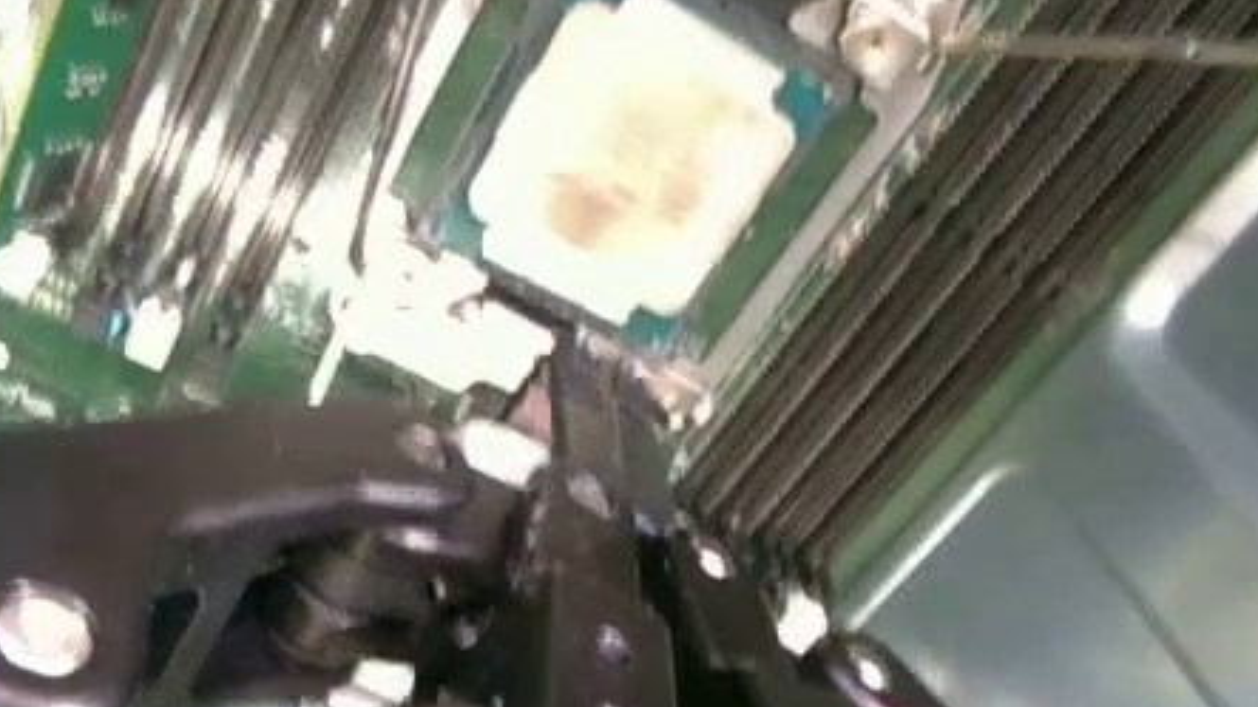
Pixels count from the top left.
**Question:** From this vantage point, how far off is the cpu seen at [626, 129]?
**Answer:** The distance between the lens and the cpu seen at [626, 129] is 17.9 cm.

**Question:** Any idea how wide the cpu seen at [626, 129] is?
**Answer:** The breadth of the cpu seen at [626, 129] is about 4.3 cm.

